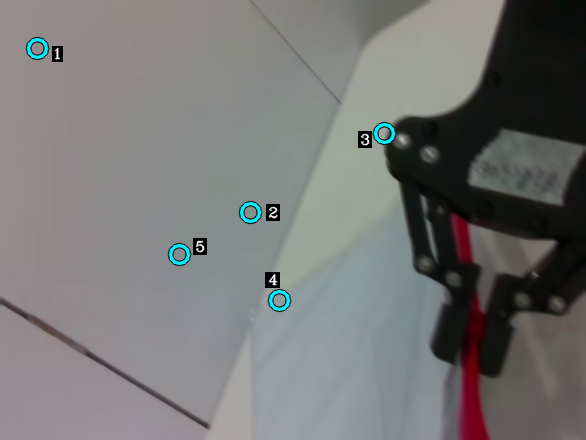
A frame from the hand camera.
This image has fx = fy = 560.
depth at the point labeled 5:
437 mm
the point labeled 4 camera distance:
459 mm
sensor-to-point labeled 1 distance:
387 mm
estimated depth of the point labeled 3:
514 mm
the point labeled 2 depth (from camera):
497 mm
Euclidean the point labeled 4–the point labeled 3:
183 mm
